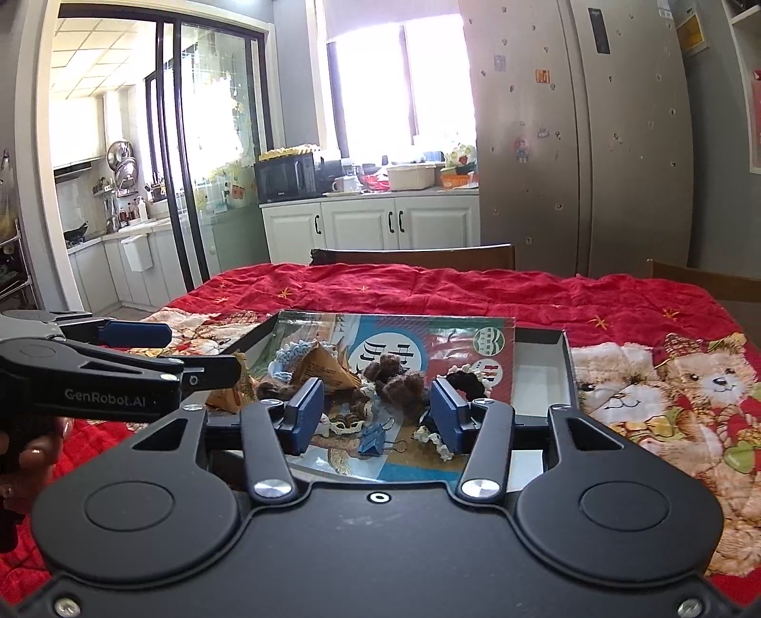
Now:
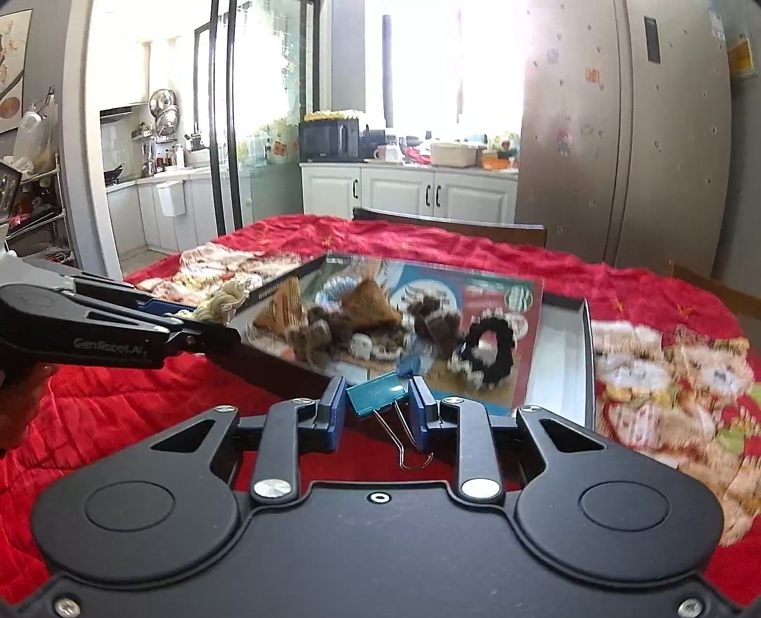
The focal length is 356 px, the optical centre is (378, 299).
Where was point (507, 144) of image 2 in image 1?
[464, 158]
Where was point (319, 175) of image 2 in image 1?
[280, 215]
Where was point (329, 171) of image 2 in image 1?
[289, 210]
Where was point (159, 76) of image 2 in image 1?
[114, 128]
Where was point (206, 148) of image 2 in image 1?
[165, 198]
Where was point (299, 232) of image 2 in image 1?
[255, 285]
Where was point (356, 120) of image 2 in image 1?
[310, 154]
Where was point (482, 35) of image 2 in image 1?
[428, 52]
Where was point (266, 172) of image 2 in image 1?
[227, 217]
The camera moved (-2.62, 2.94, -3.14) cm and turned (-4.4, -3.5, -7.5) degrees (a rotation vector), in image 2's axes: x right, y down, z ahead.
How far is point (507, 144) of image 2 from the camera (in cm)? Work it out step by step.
Match in image 1: (464, 158)
Lens distortion: too large to triangulate
Depth ≈ 167.4 cm
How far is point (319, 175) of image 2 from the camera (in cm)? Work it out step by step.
Match in image 1: (280, 215)
Lens distortion: small
Without the rotation = (280, 215) rotated by (4.4, 3.5, 7.5) degrees = (315, 176)
Parallax in x = 315 − 319 = -4 px, too small to triangulate
Depth ≈ 207.6 cm
